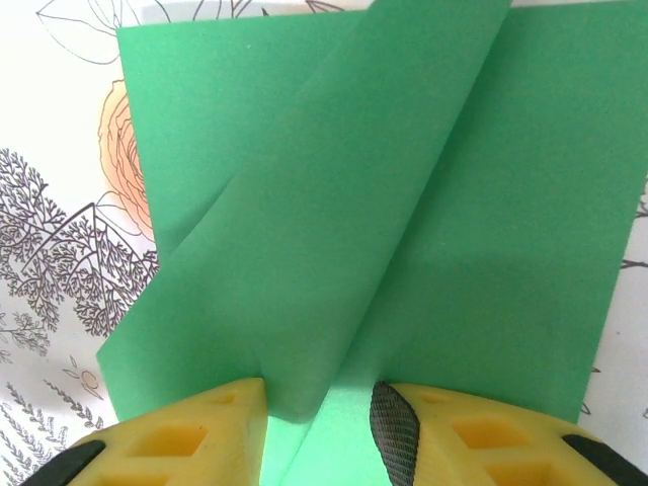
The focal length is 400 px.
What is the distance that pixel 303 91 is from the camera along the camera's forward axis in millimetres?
69

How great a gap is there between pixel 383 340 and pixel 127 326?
6.7 cm

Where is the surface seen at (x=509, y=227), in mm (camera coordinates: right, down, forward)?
(31, -3, 67)

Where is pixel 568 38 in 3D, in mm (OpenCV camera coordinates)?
(35, -29, 56)

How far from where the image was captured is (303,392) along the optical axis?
91 mm

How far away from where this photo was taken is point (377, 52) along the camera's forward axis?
6.2 cm

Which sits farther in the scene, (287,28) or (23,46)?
(23,46)

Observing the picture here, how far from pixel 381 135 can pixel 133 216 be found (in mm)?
70

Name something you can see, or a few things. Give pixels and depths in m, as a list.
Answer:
- paper plane (304, 223): 0.076 m

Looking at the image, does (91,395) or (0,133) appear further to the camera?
(91,395)

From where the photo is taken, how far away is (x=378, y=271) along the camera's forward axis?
7.6cm

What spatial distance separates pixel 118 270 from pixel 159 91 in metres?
0.054

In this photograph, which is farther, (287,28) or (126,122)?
(126,122)

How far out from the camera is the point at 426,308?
3.03 inches

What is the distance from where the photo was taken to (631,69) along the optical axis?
0.055 metres

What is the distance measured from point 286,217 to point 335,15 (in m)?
0.036

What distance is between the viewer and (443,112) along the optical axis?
6.3 centimetres

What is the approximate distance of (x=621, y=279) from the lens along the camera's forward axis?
2.50 inches
